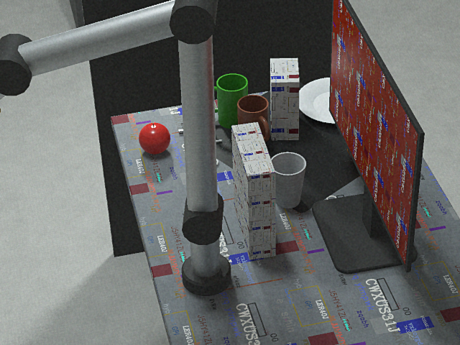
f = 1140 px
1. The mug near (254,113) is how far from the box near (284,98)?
7 cm
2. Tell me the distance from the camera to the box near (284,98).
251 cm
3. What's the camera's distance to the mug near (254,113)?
251 cm
